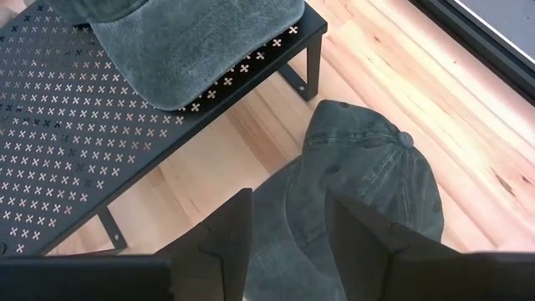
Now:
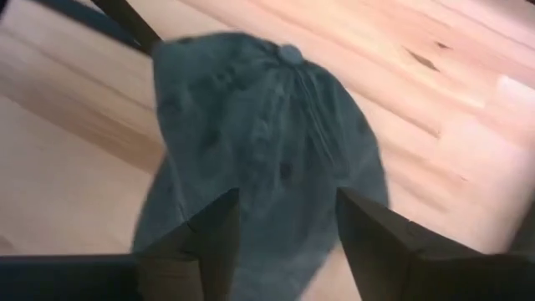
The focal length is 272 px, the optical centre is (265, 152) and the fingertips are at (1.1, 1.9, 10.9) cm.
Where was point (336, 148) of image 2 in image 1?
[413, 212]
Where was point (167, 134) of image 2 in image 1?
[309, 153]
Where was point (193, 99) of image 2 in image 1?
[335, 140]
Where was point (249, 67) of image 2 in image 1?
[376, 136]
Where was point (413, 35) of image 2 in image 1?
[503, 163]
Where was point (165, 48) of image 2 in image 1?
[331, 104]
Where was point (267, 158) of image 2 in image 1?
[367, 194]
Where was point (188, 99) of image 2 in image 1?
[333, 138]
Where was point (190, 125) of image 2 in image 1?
[327, 154]
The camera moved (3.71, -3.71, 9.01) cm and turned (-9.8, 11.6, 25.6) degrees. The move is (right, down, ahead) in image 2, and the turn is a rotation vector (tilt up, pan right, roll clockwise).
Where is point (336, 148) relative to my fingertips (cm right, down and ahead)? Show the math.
Match in image 1: (413, 212)
Lens distortion: small
Without the rotation = (413, 212) rotated by (9.8, -11.6, -25.6) degrees = (349, 111)
Parallax in y = 111 - 148 = -37 px
Pixels from centre = 111 - 152 = -41 px
Depth = (focal length * move down - pixels from centre * move ahead) / parallax = (272 * (-3.71) - (-41) * 9.01) / (-37) = (-1009.12 - (-369.41)) / (-37) = -639.71 / (-37) = 17.3 cm
Right of the camera = (x - centre x) * depth / focal length = (336 - 265) * 17.3 / 272 = 4.5 cm
Down from the camera = (y - centre y) * depth / focal length = (148 - 152) * 17.3 / 272 = -0.3 cm
From the fingertips = (right, down, depth) - fingertips = (4.5, -0.3, 17.3) - (1.1, 1.9, 10.9) = (3.4, -2.2, 6.4) cm
Is that point where the fingertips would close? no
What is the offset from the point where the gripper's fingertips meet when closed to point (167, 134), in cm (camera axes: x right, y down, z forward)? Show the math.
Match in image 1: (309, 153)
Lens distortion: small
Without the rotation = (309, 153) rotated by (9.8, -11.6, -25.6) degrees = (241, 100)
Parallax in x = 241 - 167 = 74 px
Pixels from centre = 241 - 265 = -24 px
Depth = (focal length * move right - pixels from centre * move ahead) / parallax = (272 * 3.71 - (-24) * 9.01) / 74 = (1009.12 - (-216.24)) / 74 = 1225.36 / 74 = 16.6 cm
Right of the camera = (x - centre x) * depth / focal length = (167 - 265) * 16.6 / 272 = -6.0 cm
Down from the camera = (y - centre y) * depth / focal length = (134 - 152) * 16.6 / 272 = -1.1 cm
From the fingertips = (right, down, depth) - fingertips = (-6.0, -1.1, 16.6) - (1.1, 1.9, 10.9) = (-7.1, -3.0, 5.7) cm
Is that point where the fingertips would close? no
